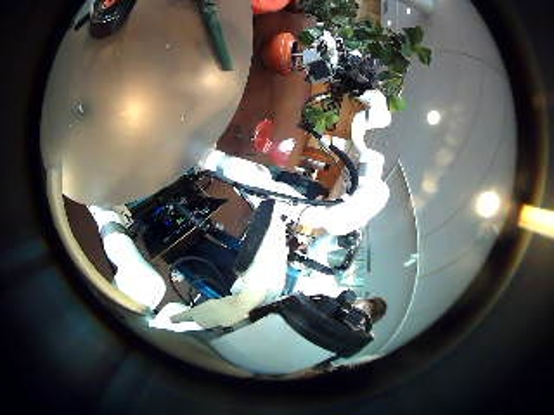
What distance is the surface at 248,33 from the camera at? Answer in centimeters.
Around 47.0 cm.

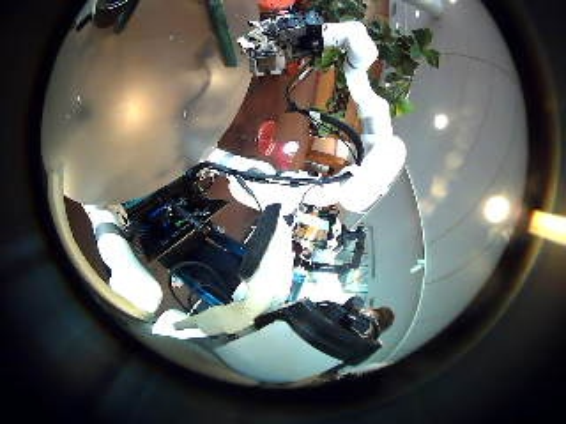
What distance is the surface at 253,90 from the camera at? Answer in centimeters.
Around 182.2 cm.

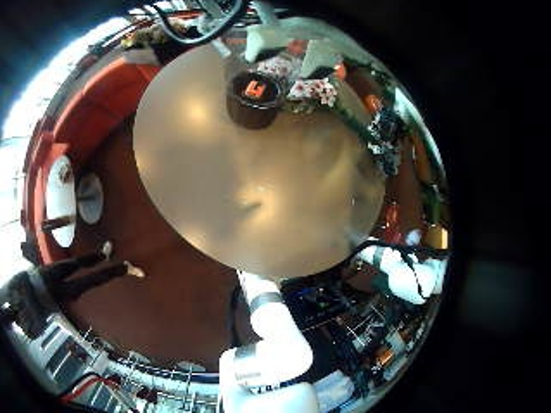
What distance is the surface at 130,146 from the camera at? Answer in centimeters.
Around 61.9 cm.

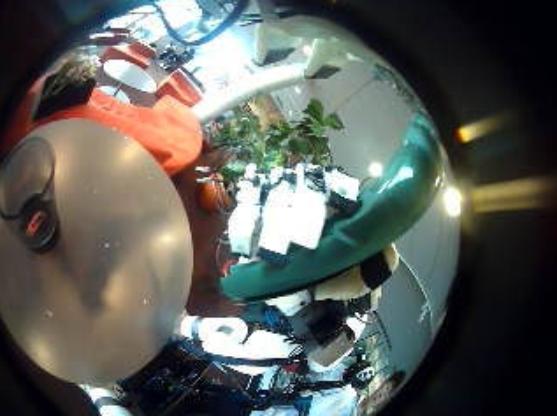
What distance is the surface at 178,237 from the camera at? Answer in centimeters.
Around 43.5 cm.

